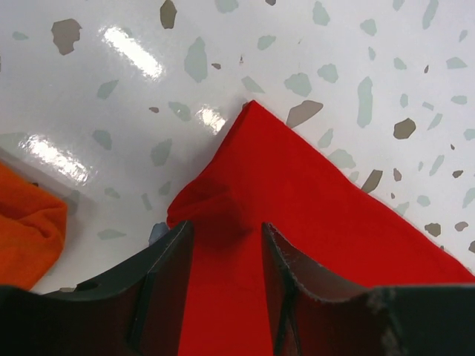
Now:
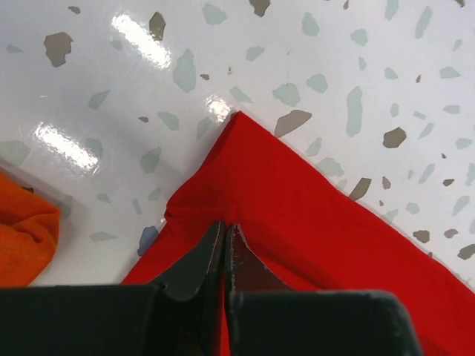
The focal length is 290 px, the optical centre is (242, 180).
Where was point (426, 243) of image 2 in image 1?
[437, 237]
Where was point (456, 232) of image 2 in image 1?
[466, 225]
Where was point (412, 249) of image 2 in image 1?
[425, 243]
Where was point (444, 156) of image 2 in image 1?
[453, 147]
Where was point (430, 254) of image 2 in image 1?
[441, 247]
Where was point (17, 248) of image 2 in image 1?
[23, 244]
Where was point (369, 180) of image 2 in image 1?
[380, 172]
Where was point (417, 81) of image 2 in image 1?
[425, 72]
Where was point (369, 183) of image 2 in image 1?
[381, 175]
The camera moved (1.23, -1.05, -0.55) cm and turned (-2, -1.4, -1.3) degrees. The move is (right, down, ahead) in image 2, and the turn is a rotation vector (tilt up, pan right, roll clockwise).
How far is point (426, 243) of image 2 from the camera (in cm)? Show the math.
Match in image 1: (437, 237)
Lens distortion: small
Without the rotation = (437, 237) rotated by (2, 1.4, 1.3) degrees = (445, 232)
Parallax in x = 445 - 426 = 19 px
Pixels from centre = 445 - 242 = 203 px
Depth = (focal length * move right - pixels from centre * move ahead) / parallax = (290 * 1.23 - 203 * (-0.55)) / 19 = (356.7 - (-111.65)) / 19 = 468.35 / 19 = 24.7 cm
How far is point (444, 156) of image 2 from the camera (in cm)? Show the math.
Match in image 1: (453, 147)
Lens distortion: small
Without the rotation = (453, 147) rotated by (2, 1.4, 1.3) degrees = (466, 141)
Parallax in x = 466 - 444 = 22 px
Pixels from centre = 466 - 242 = 224 px
Depth = (focal length * move right - pixels from centre * move ahead) / parallax = (290 * 1.23 - 224 * (-0.55)) / 22 = (356.7 - (-123.2)) / 22 = 479.9 / 22 = 21.8 cm
